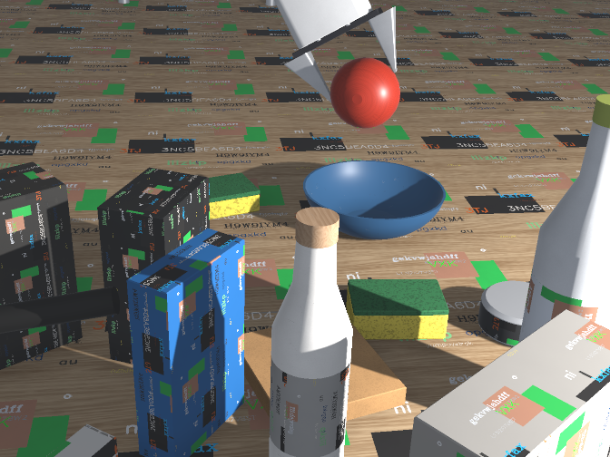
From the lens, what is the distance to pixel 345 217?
97.8 centimetres

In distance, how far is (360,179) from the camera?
3.699 feet

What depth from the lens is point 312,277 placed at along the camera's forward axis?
57.3 centimetres

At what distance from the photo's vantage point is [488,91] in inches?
63.37

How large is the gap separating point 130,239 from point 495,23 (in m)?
1.646

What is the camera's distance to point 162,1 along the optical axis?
7.166 ft

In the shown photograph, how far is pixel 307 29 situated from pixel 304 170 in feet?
1.374

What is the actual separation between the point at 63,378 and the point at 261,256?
0.296 m

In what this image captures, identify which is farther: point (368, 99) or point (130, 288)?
point (368, 99)

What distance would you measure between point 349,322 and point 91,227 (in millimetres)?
531

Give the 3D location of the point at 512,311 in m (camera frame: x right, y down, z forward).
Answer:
(0.211, 0.085, 0.832)

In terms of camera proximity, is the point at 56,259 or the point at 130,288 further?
the point at 56,259

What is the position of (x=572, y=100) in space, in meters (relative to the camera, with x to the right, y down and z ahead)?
(0.519, -0.249, 1.581)

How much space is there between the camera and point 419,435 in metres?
0.437

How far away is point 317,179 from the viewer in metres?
1.093

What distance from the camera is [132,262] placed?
2.422 ft

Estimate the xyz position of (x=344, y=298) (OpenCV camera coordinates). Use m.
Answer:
(0.044, 0.078, 0.909)

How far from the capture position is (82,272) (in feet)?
3.087

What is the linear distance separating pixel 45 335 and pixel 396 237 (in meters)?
0.428

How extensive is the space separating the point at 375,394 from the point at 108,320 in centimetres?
25.7
